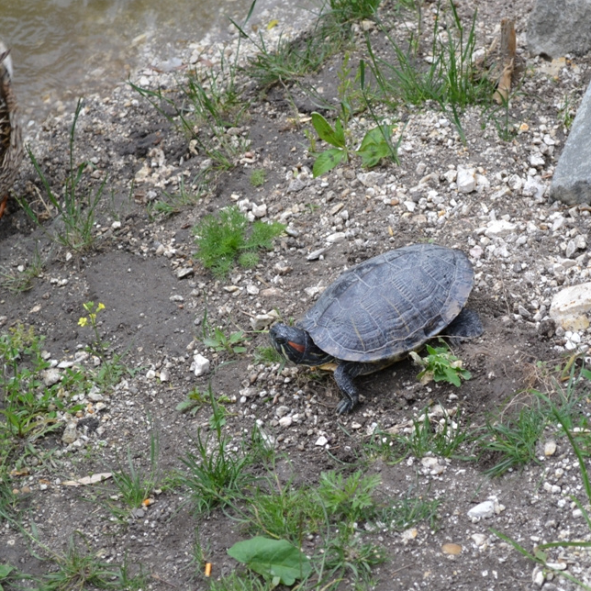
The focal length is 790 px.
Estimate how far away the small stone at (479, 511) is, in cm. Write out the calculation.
Edge pixels: (466, 514), (496, 506)
Actual size ≈ 12.9 cm
Size in the image = √((496 - 466)² + (514 - 506)²) = 31 px
Depth = focal length × actual size / size in the image = 790 × 12.9 / 31 = 328.7 cm
